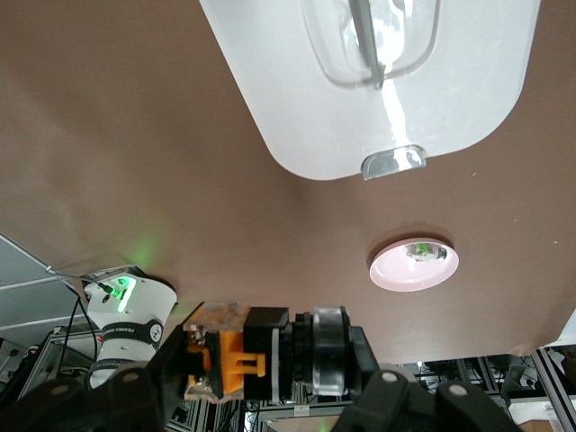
Query: I want the one farther from the camera, the spot at pixel (401, 408) or the spot at pixel (450, 74).
Result: The spot at pixel (450, 74).
Query: Has the switch at (226, 363) got more than 70 mm of space between it and the camera?
Result: Yes.
Query: Could you tell me how far apart the spot at pixel (203, 30) and the switch at (226, 363) really are?
Result: 401 mm.
Query: Now find how far the spot at pixel (149, 112) is from the spot at pixel (401, 408).
Result: 499 mm.
Query: From the camera's point of view, which is nearer: the spot at pixel (149, 112) or the spot at pixel (203, 30)?
Result: The spot at pixel (203, 30).
Query: What's the distance between the spot at pixel (312, 268) and the spot at pixel (128, 296)?
Result: 417 mm.
Query: The spot at pixel (208, 210) and the spot at pixel (128, 296): which is further from the camera?
Result: The spot at pixel (128, 296).
